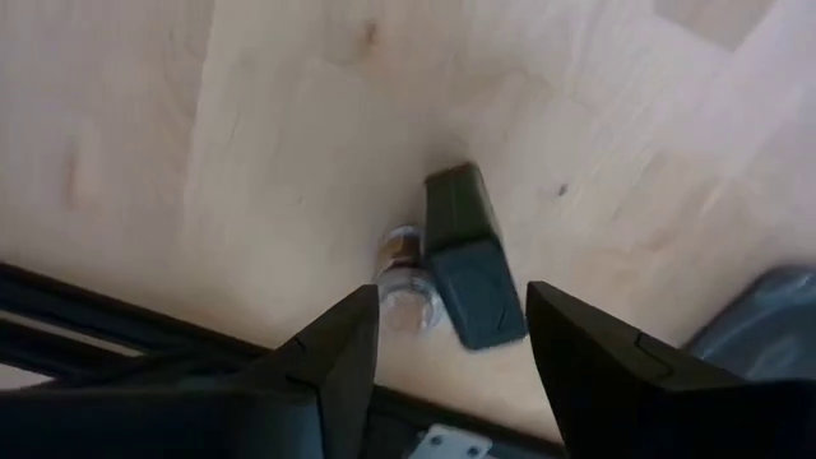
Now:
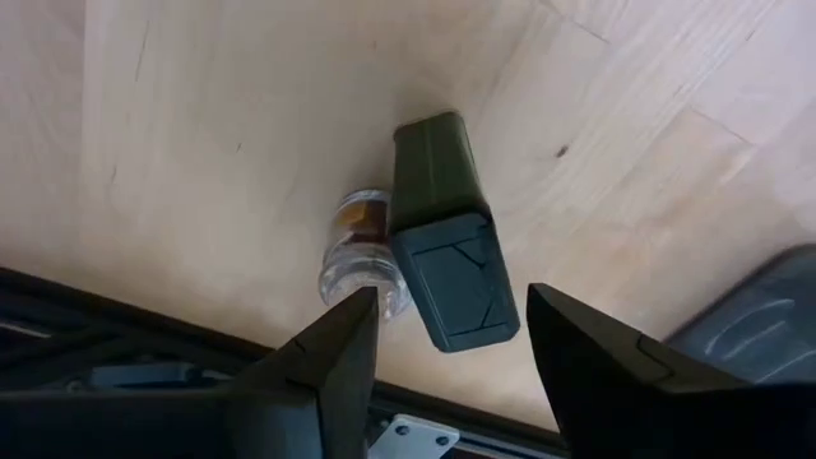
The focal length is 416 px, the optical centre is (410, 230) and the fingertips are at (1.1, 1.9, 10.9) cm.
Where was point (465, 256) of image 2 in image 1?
[482, 273]
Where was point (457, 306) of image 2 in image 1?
[478, 312]
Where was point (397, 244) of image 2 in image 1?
[430, 266]
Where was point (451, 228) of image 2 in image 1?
[470, 252]
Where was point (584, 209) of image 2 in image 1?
[585, 237]
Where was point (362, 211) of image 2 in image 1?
[400, 243]
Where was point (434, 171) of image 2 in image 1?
[456, 210]
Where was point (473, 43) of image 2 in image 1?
[486, 113]
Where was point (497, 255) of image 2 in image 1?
[506, 272]
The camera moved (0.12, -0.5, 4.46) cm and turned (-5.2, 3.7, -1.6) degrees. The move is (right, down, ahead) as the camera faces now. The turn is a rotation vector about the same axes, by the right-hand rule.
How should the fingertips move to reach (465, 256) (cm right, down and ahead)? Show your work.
In image 1: (482, 273)
Lens distortion: small
Corrected for the turn = (482, 273) rotated by (5.2, -3.7, 1.6) degrees = (454, 236)
Disparity in y = 236 - 256 = -20 px
Pixels from centre = 236 - 230 = 6 px
Depth = (focal length * move down - pixels from centre * move ahead) / disparity = (416 * (-0.5) - 6 * 4.46) / (-20) = (-208 - 26.76) / (-20) = -234.76 / (-20) = 11.7 cm
Right of the camera = (x - centre x) * depth / focal length = (465 - 410) * 11.7 / 416 = 1.5 cm
Down from the camera = (y - centre y) * depth / focal length = (256 - 230) * 11.7 / 416 = 0.7 cm
From the fingertips = (right, down, depth) - fingertips = (1.5, 0.7, 11.7) - (1.1, 1.9, 10.9) = (0.4, -1.2, 0.8) cm
Between the fingers? maybe
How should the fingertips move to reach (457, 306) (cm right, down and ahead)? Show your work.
In image 1: (478, 312)
Lens distortion: small
Corrected for the turn = (478, 312) rotated by (5.2, -3.7, 1.6) degrees = (448, 274)
Disparity in y = 274 - 306 = -32 px
Pixels from centre = 274 - 230 = 44 px
Depth = (focal length * move down - pixels from centre * move ahead) / disparity = (416 * (-0.5) - 44 * 4.46) / (-32) = (-208 - 196.24) / (-32) = -404.24 / (-32) = 12.6 cm
Right of the camera = (x - centre x) * depth / focal length = (457 - 410) * 12.6 / 416 = 1.4 cm
Down from the camera = (y - centre y) * depth / focal length = (306 - 230) * 12.6 / 416 = 2.3 cm
From the fingertips = (right, down, depth) - fingertips = (1.4, 2.3, 12.6) - (1.1, 1.9, 10.9) = (0.3, 0.4, 1.7) cm
Between the fingers? maybe
